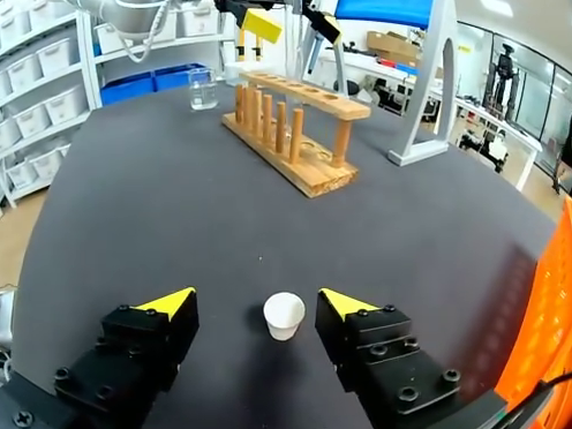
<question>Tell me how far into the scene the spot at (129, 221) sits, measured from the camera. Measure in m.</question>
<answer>Around 0.196 m.</answer>
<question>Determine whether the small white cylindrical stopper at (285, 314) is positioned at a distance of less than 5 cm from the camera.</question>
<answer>No.</answer>
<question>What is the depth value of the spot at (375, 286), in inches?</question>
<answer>Around 6.5 in.</answer>
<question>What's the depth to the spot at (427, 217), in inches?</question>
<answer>Around 8.9 in.</answer>
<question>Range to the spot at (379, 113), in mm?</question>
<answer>Around 493 mm.</answer>
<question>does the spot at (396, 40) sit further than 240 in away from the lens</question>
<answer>No.</answer>
